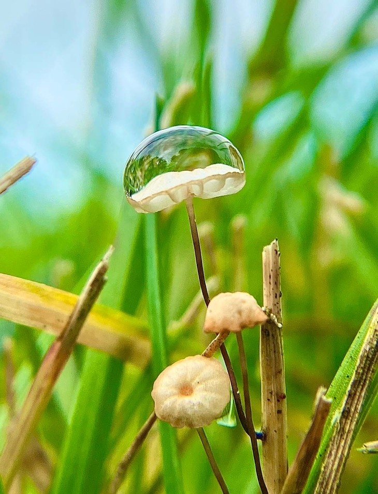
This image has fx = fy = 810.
Looking through the camera, the second small mushroom @ x=233, y=313 is about 5.5 cm away.
The depth of the beige mushroom cap @ x=187, y=186 is 6.1 cm.
